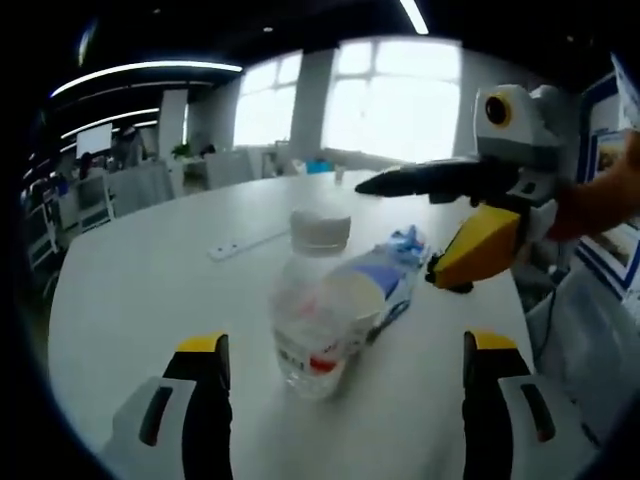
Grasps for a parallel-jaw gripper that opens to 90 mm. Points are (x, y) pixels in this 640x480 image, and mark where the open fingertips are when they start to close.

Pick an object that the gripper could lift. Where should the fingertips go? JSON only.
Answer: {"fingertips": [[250, 266], [381, 266]]}

